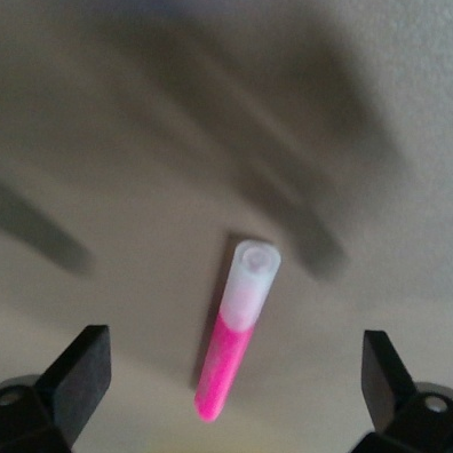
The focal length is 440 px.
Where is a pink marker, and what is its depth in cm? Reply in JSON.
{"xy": [256, 260], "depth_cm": 14.6}
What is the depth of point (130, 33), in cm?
9.9
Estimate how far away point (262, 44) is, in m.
0.100
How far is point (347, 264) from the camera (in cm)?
15.3
